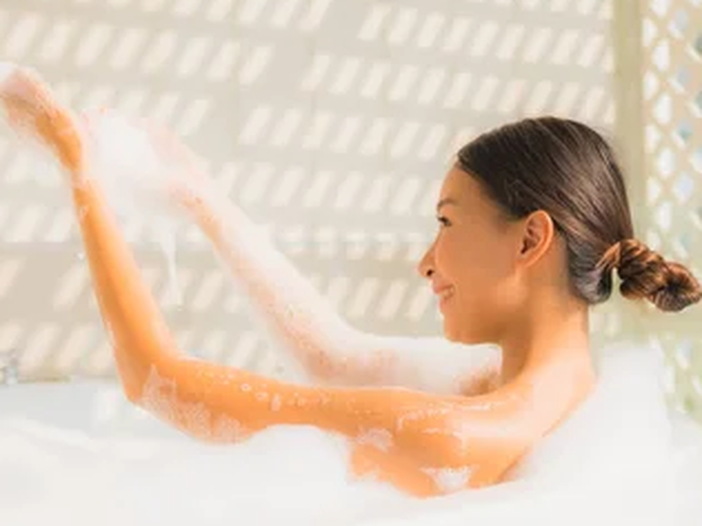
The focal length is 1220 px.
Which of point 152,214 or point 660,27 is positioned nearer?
point 152,214

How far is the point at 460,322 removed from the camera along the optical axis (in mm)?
1523

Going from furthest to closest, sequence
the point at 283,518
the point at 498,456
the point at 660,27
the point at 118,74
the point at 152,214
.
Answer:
1. the point at 660,27
2. the point at 118,74
3. the point at 152,214
4. the point at 498,456
5. the point at 283,518

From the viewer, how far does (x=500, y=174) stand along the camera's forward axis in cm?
149

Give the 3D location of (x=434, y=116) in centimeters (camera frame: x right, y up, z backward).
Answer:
(20, 34, -286)

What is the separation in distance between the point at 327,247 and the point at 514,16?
0.77 meters

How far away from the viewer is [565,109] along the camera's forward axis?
3.01m

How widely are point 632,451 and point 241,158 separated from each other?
4.86 feet

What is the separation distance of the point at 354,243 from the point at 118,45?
0.66 metres

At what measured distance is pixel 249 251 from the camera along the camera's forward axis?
1910 mm

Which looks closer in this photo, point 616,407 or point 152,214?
point 616,407

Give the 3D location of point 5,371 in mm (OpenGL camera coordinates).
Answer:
(-652, -206, -2302)

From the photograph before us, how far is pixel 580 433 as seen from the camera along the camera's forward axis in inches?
53.5

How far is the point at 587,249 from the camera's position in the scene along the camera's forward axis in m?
1.47

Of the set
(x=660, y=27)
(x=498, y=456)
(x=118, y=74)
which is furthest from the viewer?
(x=660, y=27)

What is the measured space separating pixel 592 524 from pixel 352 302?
1547 millimetres

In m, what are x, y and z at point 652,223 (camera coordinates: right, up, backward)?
(0.74, 0.10, -3.00)

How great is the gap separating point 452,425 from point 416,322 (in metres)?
1.46

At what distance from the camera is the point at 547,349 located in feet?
4.80

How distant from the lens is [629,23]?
3.06 metres

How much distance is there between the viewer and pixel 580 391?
1472 mm

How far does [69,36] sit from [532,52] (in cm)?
112
